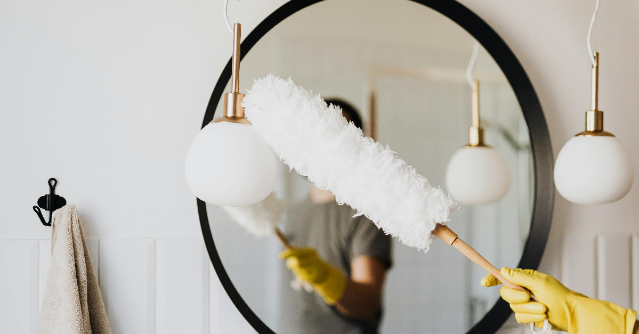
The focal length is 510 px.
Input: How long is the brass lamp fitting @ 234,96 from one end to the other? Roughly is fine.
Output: 15 centimetres
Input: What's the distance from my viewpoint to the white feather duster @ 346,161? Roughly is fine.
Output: 79 centimetres
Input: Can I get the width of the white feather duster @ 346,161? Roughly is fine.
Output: 10 centimetres
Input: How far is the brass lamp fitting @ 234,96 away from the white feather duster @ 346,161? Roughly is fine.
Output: 20 centimetres
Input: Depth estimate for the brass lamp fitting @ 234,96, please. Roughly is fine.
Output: 79 centimetres
